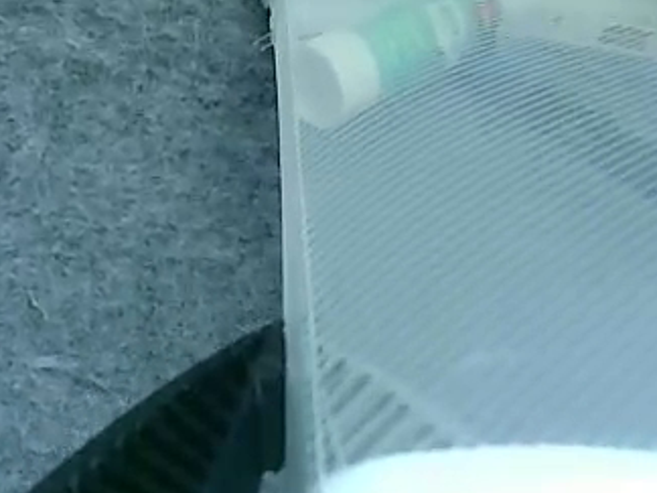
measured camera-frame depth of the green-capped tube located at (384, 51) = 24 centimetres
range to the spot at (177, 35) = 26 centimetres
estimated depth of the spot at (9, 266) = 27 centimetres
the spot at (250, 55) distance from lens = 26 centimetres
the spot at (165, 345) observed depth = 27 centimetres
